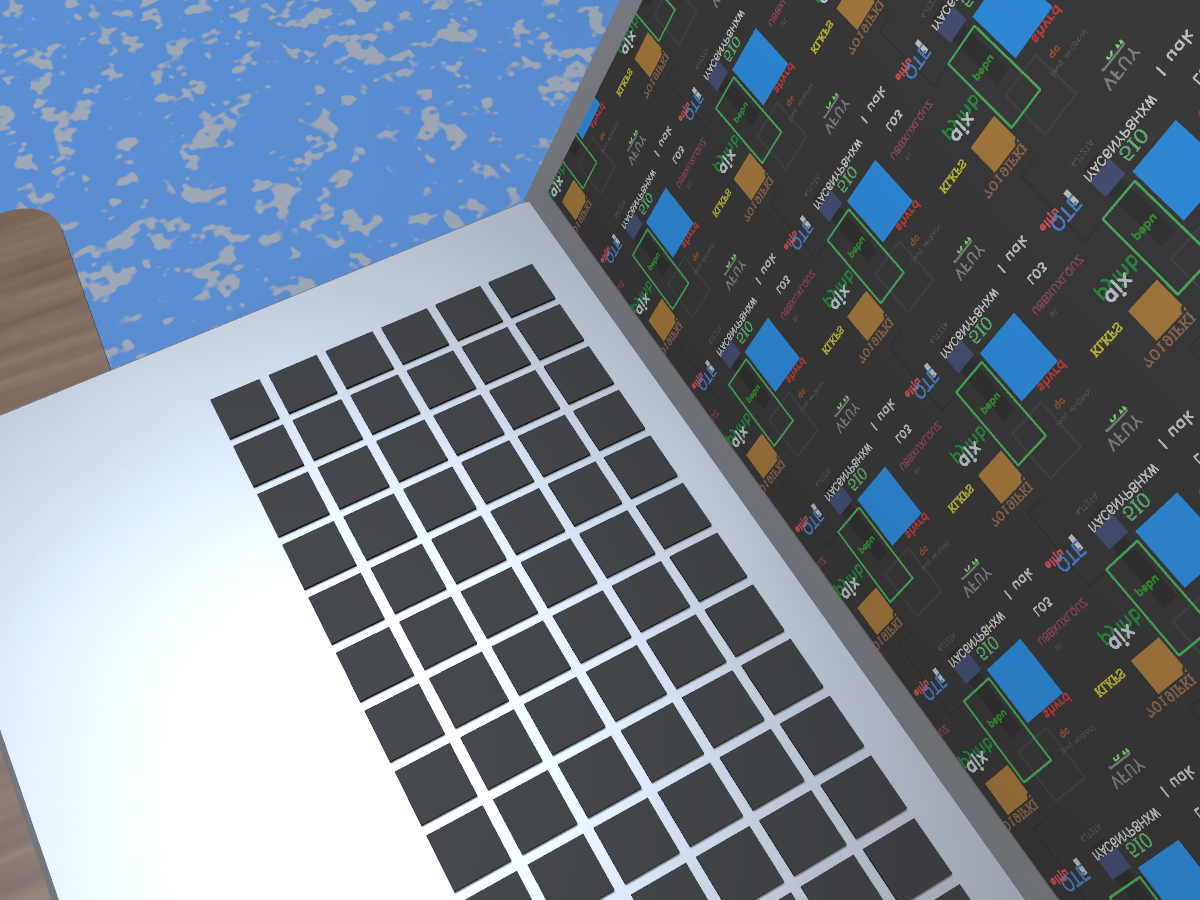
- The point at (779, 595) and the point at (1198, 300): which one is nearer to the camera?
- The point at (1198, 300).
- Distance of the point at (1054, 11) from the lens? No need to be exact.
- Roughly 297 mm.
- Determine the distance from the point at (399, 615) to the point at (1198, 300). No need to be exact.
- Roughly 217 mm.
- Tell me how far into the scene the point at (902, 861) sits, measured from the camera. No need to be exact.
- Roughly 337 mm.
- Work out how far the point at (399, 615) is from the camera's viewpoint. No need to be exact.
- Roughly 372 mm.
